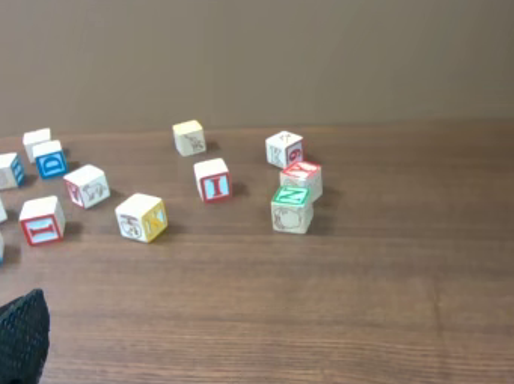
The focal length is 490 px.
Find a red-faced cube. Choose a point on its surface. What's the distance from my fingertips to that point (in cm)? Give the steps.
Where the fingertips would meet: pixel (283, 321), depth ≈ 9.5 cm
Red-faced cube: pixel (214, 182), depth ≈ 47.8 cm
Ahead = object depth − fingertip depth = 47.8 − 9.5 = 38.3 cm
Right of the fingertips ≈ -6.8 cm
Down from the fingertips ≈ 0.5 cm
Distance = √(ahead² + right² + down²) = √(38.3² + (-6.8)² + 0.5²) = 38.9 cm
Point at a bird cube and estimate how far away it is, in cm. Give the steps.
Location: (140, 213)
Edge pixels: (136, 195), (148, 242)
Size in the image = √((148 − 136)² + (242 − 195)²) = 49 px
Real size ≈ 4.3 cm
Distance = focal length × real size / size in the image = 490 × 4.3 / 49 = 43.0 cm
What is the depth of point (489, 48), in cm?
57.2
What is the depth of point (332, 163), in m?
0.533
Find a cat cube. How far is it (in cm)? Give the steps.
Location: (39, 217)
Edge pixels: (37, 200), (47, 241)
Size in the image = √((47 − 37)² + (241 − 200)²) = 42 px
Real size ≈ 3.8 cm
Distance = focal length × real size / size in the image = 490 × 3.8 / 42 = 44.3 cm
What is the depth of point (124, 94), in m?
0.638
